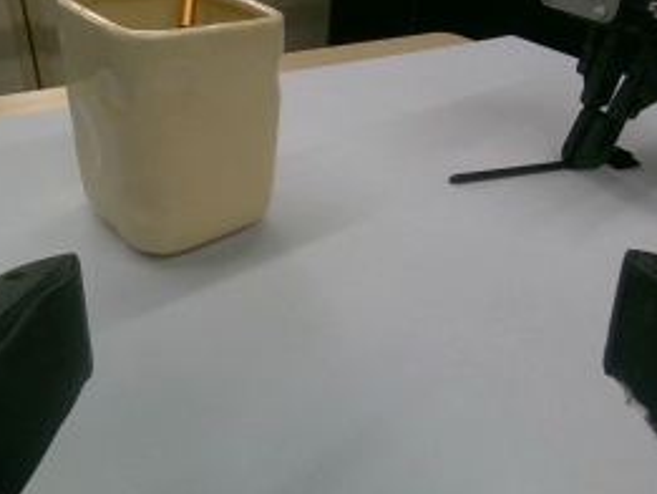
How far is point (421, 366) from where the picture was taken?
0.233 meters

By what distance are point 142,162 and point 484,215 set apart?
20.6 centimetres

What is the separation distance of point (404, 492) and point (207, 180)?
0.154 meters

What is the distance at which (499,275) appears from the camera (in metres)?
0.290

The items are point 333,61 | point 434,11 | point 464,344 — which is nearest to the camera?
point 464,344

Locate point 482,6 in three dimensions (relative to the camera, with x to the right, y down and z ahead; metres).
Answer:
(0.371, -0.585, 1.337)

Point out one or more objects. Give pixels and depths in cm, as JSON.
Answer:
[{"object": "cup", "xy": [172, 112], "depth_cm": 21.9}]

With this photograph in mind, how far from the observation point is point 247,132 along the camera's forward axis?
0.253 meters

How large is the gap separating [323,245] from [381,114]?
191mm

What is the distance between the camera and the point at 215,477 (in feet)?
0.594

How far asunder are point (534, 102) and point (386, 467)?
1.353ft

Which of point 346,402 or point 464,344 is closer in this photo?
point 346,402

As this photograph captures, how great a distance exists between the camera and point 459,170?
15.03 inches

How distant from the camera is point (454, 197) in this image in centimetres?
35.1

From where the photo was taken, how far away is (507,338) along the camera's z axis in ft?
0.829

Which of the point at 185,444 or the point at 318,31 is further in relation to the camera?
the point at 318,31

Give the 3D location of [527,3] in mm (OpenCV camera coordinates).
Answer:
(443, -544, 1236)

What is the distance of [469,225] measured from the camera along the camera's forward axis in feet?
1.069
